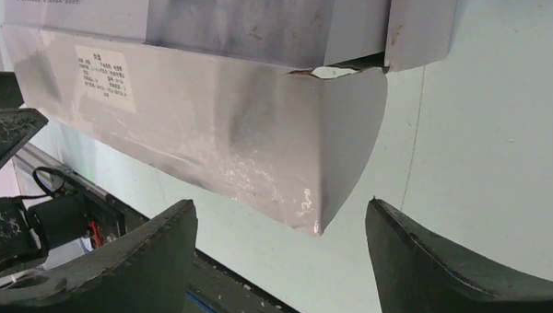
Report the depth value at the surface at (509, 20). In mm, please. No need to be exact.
Estimated at 167 mm.
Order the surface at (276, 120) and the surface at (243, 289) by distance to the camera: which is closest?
the surface at (276, 120)
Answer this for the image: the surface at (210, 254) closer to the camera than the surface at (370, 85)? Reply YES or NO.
NO
